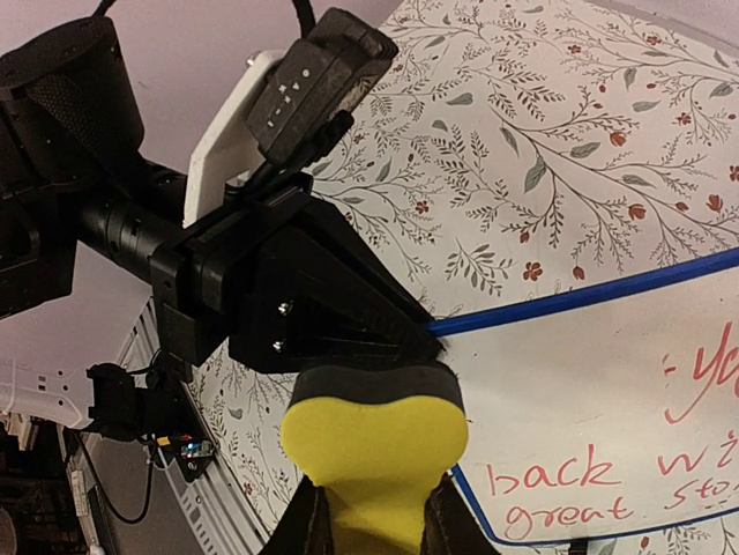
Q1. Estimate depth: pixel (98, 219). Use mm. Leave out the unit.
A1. 153

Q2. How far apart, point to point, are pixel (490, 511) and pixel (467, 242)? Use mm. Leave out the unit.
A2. 224

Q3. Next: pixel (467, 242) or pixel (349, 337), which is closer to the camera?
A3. pixel (349, 337)

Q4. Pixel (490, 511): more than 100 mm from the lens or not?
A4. Yes

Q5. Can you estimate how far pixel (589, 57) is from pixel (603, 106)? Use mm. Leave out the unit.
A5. 71

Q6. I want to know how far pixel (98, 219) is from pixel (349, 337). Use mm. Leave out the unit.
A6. 130

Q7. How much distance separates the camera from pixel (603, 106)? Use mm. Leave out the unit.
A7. 306

